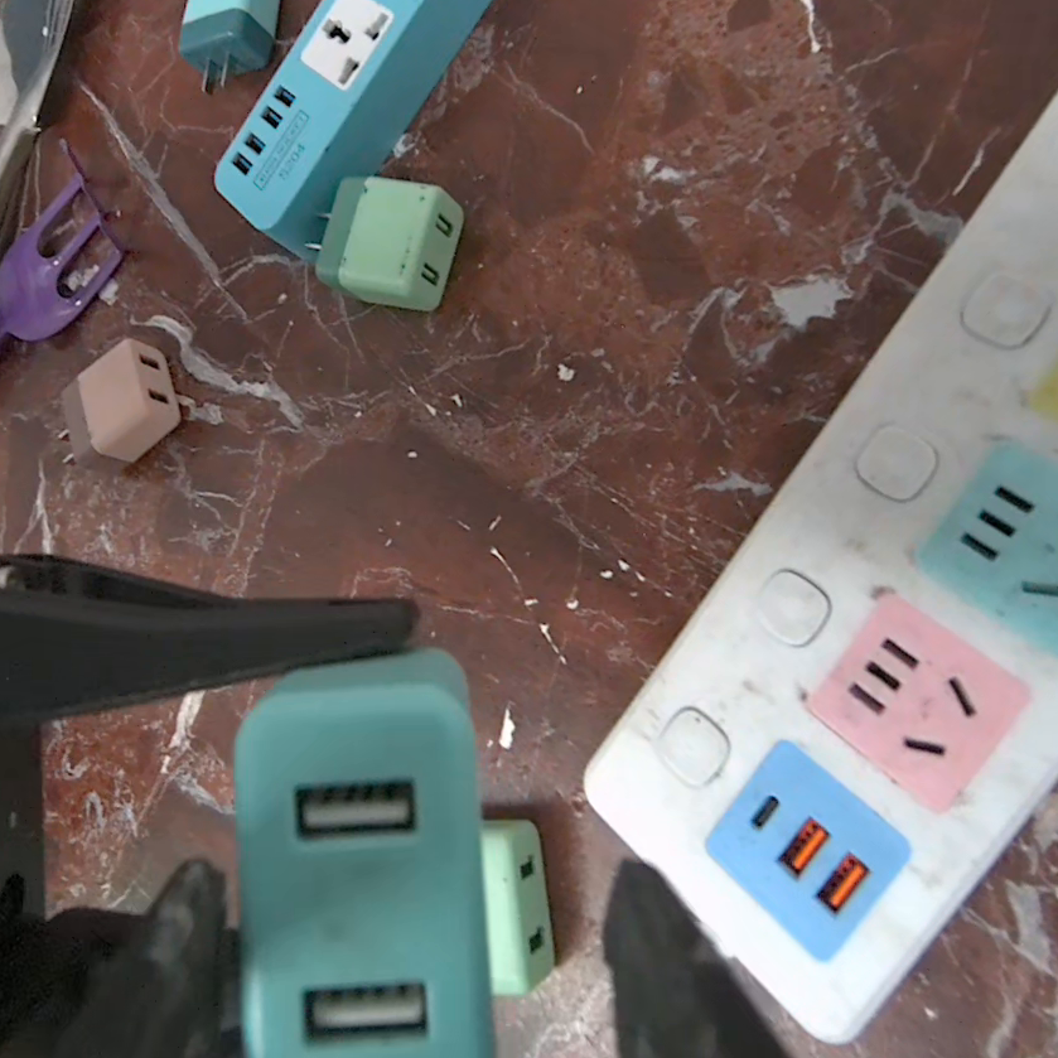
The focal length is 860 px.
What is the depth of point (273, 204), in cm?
34.6
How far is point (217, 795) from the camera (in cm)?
33.7
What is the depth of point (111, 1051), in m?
0.068
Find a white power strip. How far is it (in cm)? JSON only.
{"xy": [1035, 568], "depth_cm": 19.3}
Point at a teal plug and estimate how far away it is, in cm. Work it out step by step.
Position in the image: (354, 745)
Endpoints: (241, 901), (480, 887)
Span in pixels = √((480 − 241)² + (901 − 887)²) = 239 px
Real span ≈ 2.5 cm
Depth = focal length × real span / span in pixels = 860 × 2.5 / 239 = 9.0 cm
